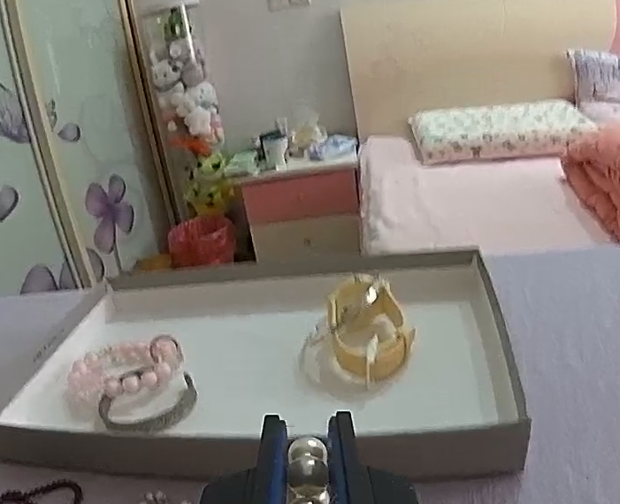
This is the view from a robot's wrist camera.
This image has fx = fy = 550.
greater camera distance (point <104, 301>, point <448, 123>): Point <448, 123>
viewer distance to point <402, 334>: 34 cm
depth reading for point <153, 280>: 47 cm
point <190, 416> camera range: 32 cm
